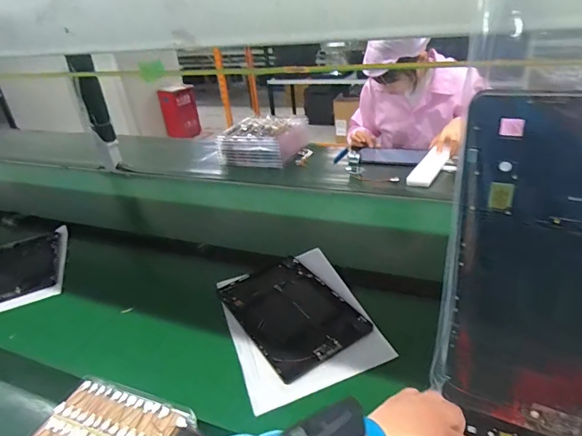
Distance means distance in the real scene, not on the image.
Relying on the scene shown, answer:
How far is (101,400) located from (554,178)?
528 mm

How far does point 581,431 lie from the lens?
25.2 centimetres

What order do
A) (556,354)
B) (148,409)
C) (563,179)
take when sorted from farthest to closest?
(148,409)
(556,354)
(563,179)

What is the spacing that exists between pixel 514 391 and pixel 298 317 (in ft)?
1.258

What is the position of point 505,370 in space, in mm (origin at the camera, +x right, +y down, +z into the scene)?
(144, 102, 254)

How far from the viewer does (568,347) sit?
0.217 m

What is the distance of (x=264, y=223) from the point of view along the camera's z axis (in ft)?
3.254

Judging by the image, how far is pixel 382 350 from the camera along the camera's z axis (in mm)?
536

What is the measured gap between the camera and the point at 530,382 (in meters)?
0.249

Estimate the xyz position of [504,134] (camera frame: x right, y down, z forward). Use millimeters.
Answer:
(99, -39, 177)

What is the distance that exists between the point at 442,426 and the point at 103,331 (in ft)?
2.104

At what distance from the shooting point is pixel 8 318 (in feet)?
2.370

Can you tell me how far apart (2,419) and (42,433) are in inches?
4.39

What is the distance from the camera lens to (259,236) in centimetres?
100.7

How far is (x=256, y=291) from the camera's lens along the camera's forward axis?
2.244ft

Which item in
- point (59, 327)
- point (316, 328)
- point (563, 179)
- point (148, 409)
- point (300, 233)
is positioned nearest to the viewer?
point (563, 179)

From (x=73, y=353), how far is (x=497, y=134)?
2.647 feet

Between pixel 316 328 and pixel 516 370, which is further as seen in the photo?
pixel 316 328

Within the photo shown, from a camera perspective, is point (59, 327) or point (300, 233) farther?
point (300, 233)

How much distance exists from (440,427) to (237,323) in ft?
1.113

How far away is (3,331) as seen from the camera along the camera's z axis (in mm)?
686

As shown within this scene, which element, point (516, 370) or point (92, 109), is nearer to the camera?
point (516, 370)

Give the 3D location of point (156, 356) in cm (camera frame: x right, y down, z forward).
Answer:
(-27.5, 28.5, 82.5)
